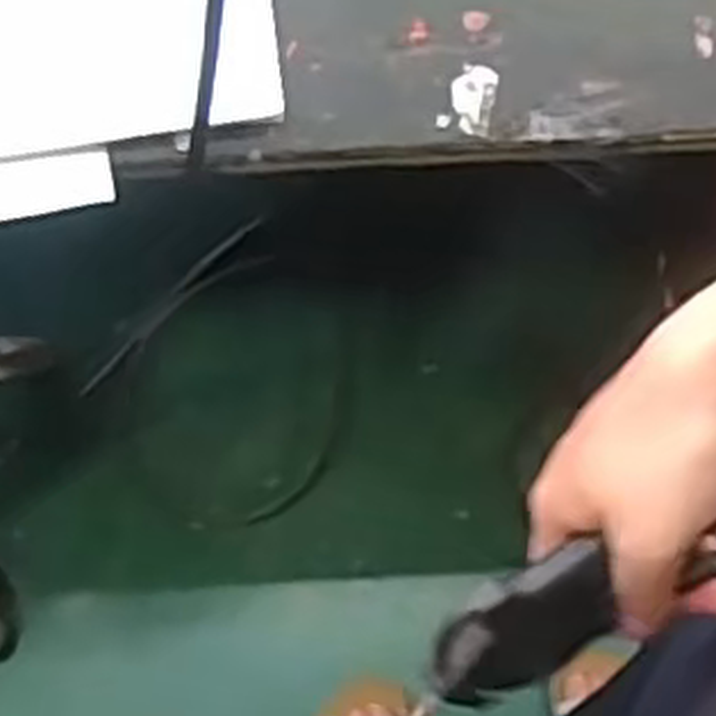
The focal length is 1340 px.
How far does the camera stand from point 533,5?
0.657 meters

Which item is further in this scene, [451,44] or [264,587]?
[264,587]

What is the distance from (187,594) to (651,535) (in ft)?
2.874

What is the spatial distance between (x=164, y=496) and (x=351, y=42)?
70.9cm

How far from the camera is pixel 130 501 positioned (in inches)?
49.90

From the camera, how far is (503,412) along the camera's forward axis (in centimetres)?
132.2

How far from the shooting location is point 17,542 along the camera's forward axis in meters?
1.241

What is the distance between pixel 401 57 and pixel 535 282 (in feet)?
2.289

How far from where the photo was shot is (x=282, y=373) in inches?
51.45

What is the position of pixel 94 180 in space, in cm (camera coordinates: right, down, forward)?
(-12.3, -8.2, 62.2)

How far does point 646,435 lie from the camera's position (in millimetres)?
437

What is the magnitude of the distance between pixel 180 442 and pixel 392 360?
0.731 ft

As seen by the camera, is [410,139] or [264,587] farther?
[264,587]

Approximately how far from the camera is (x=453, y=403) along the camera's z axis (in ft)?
4.340

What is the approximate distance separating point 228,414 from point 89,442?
0.136m

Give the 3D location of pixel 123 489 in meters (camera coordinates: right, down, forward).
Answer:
(-0.225, 0.127, 1.266)

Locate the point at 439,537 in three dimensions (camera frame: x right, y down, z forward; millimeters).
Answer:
(78, 174, 1284)

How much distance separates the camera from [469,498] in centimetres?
129.4

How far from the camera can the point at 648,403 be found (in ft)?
1.426

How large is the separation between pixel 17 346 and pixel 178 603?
11.37 inches
